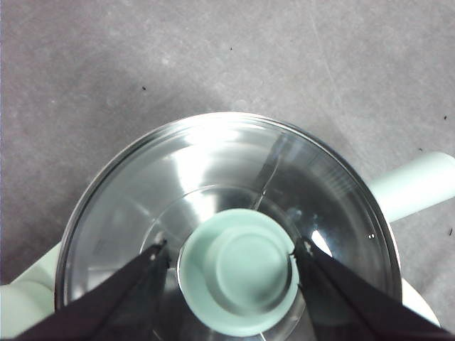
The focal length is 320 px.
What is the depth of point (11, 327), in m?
0.181
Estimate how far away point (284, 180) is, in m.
0.179
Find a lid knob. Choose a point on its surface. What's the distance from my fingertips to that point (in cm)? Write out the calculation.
Where the fingertips would meet: pixel (235, 248), depth ≈ 12.3 cm
Lid knob: pixel (240, 271), depth ≈ 11.0 cm
Forward = object depth - fingertip depth = 11.0 - 12.3 = -1.3 cm
Right of the fingertips ≈ 0.2 cm
Down from the fingertips ≈ 0.5 cm
Total distance = √(forward² + right² + down²) = √((-1.3)² + 0.2² + 0.5²) = 1.4 cm
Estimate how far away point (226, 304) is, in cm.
11.0
